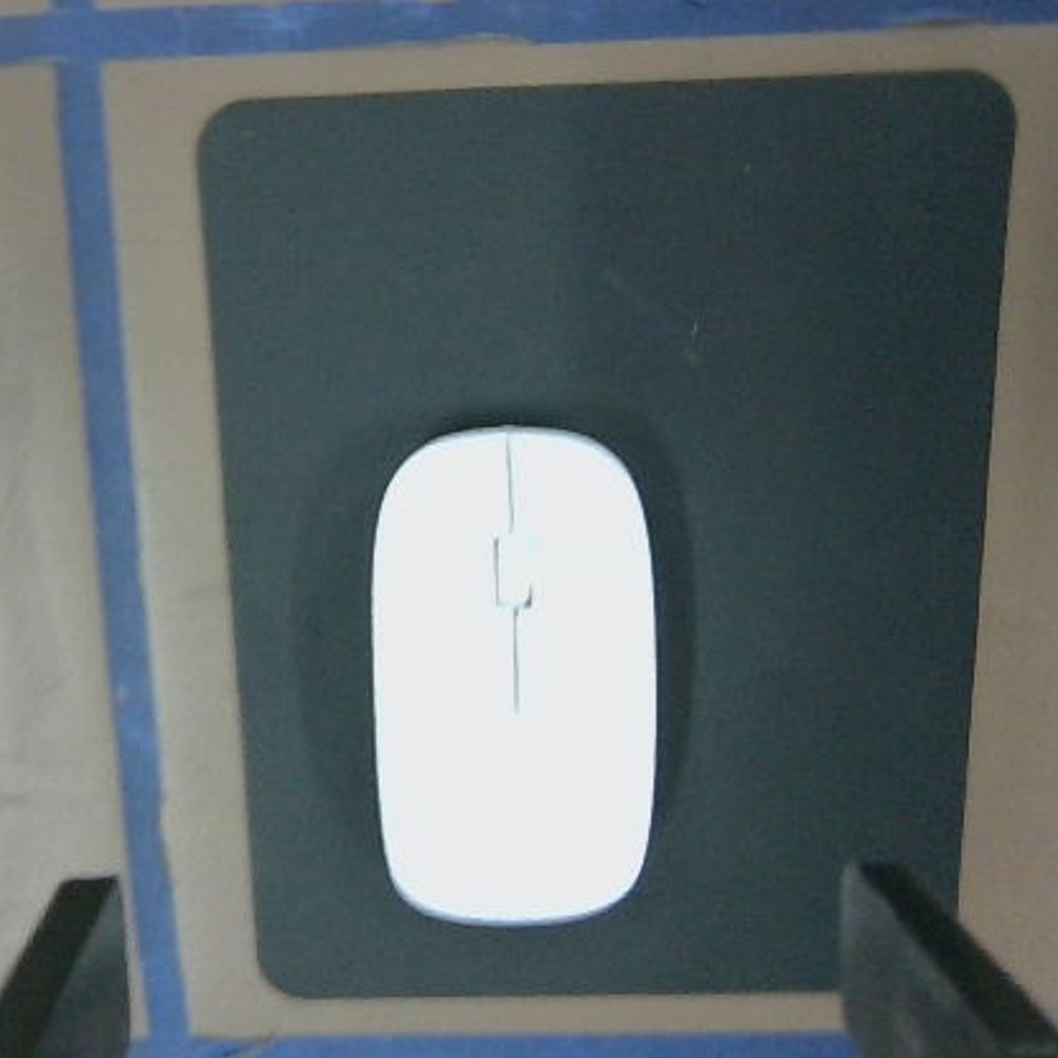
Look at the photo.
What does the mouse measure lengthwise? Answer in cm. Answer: 11.1
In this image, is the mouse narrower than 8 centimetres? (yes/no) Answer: yes
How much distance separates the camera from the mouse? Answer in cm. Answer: 23.7
